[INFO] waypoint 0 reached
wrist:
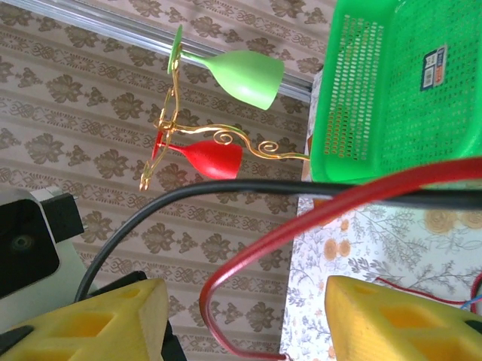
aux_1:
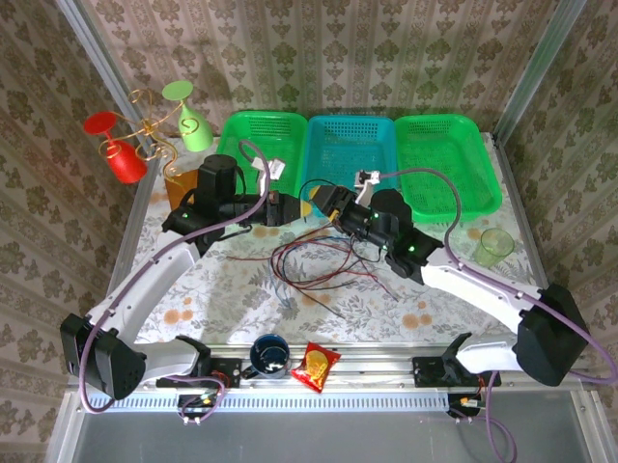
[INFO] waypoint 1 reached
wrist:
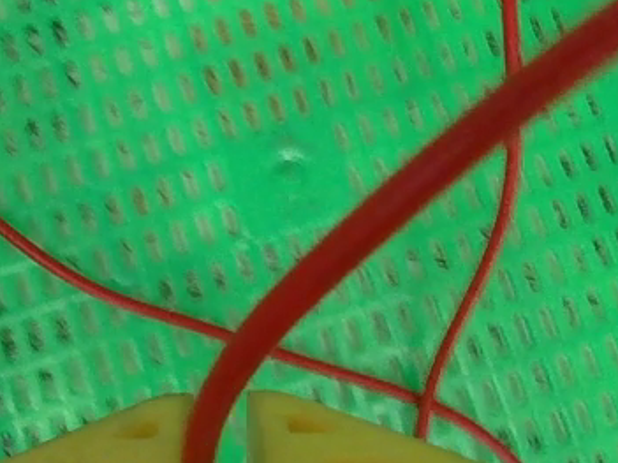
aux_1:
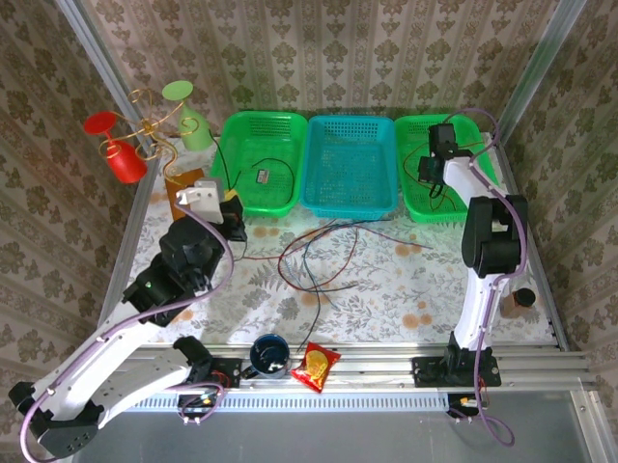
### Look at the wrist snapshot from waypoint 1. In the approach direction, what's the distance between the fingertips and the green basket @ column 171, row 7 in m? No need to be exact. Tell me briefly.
0.11 metres ahead.

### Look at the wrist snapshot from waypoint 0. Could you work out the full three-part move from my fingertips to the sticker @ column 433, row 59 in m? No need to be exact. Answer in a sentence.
0.26 metres right, 0.05 metres up and 0.35 metres forward to get there.

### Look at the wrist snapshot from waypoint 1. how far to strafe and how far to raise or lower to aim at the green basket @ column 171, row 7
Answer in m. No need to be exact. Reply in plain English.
Needs 0.01 metres left and 0.03 metres up to point at the green basket @ column 171, row 7.

